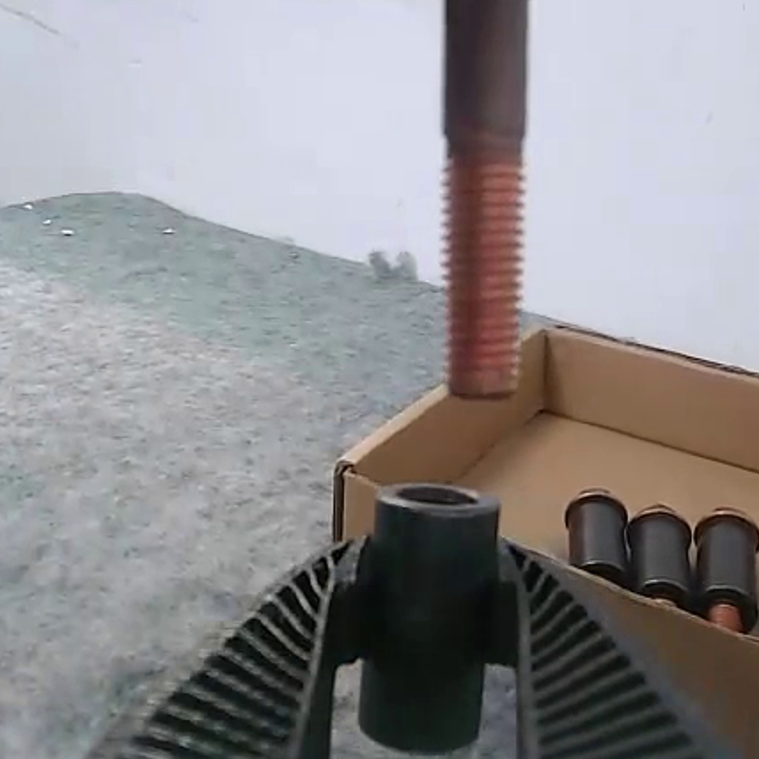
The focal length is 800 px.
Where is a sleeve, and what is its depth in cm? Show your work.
Pixel: (428, 664)
Endpoints: (360, 618), (495, 618)
Span in pixels = 495 - 360 = 135 px
Actual span ≈ 2.0 cm
Distance = focal length × actual span / span in pixels = 800 × 2.0 / 135 = 11.9 cm
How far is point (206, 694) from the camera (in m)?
0.09
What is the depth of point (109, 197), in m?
0.68
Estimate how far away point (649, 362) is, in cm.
33.8
